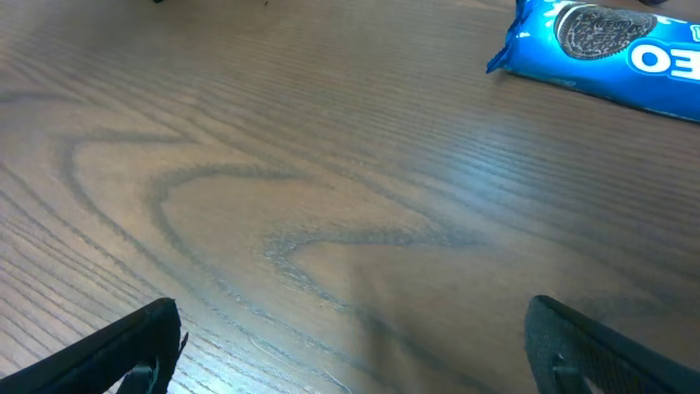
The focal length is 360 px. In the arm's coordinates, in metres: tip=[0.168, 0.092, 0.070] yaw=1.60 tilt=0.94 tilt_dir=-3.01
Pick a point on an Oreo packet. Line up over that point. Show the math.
Oreo packet: at (618, 54)
Spot straight below the gripper: (373, 354)
Gap right in the picture ≈ 0.137 m
Gap up in the picture ≈ 0.139 m
Picture right, in the arm's axes = (cos(yaw), sin(yaw)) = (cos(1.60), sin(1.60)) = (-0.029, 1.000)
Picture up, in the arm's axes = (-sin(yaw), cos(yaw)) = (-1.000, -0.029)
Move = gap right · picture right + gap up · picture up = 0.137 · (-0.029, 1.000) + 0.139 · (-1.000, -0.029) = (-0.143, 0.133) m
Target = tip + move = (0.168, 0.092) + (-0.143, 0.133) = (0.025, 0.225) m
Length of the move = √((-0.143)² + 0.133²) = 0.195 m
Lined up already (within 0.02 m)? 0.195 ≥ 0.02, so no
